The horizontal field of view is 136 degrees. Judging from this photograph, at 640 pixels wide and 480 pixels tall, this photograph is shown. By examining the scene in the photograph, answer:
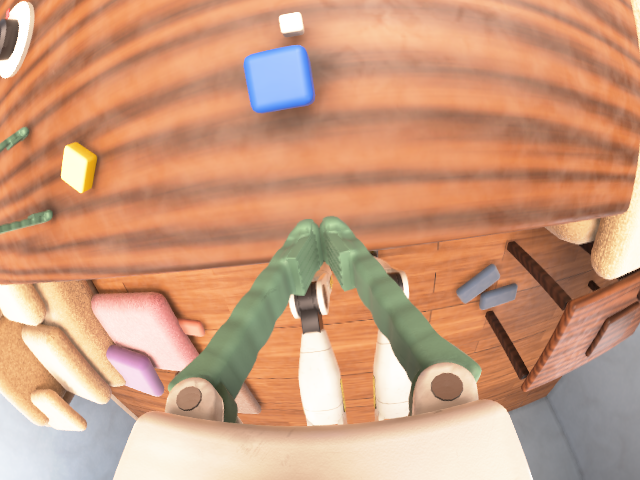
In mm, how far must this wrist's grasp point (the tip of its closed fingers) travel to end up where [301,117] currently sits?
127

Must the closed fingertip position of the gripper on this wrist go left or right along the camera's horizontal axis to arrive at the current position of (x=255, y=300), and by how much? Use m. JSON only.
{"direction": "left", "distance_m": 0.029}

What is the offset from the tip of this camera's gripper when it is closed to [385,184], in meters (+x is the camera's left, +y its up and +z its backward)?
(-0.064, 0.055, -0.084)

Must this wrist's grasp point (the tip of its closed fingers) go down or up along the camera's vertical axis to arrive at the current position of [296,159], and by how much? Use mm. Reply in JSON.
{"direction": "up", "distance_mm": 77}

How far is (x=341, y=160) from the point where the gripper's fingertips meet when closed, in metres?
0.11

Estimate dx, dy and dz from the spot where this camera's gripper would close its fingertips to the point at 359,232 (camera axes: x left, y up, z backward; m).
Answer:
(-0.041, 0.007, -0.110)

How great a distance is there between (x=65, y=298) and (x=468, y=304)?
7.823ft

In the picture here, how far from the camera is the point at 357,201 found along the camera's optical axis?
0.27 m

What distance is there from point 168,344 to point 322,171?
157.2 centimetres

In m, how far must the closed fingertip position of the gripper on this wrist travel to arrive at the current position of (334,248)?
0.04

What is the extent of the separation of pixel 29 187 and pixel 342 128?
506 millimetres

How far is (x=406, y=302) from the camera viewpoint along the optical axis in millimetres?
99

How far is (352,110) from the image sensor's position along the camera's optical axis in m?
0.23

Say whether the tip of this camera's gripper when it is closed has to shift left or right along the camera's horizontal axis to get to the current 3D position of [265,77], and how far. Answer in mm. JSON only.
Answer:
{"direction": "left", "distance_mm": 41}

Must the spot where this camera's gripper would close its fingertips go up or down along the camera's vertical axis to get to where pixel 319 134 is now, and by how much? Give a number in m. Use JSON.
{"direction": "up", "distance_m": 0.098}

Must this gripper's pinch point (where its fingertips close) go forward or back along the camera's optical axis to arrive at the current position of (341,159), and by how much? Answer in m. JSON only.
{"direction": "forward", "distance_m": 0.074}

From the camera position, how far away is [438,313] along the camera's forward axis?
138.4 cm

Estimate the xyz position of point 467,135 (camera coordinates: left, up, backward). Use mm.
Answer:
(-150, 106, -232)

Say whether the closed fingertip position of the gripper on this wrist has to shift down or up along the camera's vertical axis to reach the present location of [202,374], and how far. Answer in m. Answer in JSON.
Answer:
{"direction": "down", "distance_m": 0.047}

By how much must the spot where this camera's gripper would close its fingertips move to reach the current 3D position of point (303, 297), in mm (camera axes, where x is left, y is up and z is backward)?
(42, -143, -484)
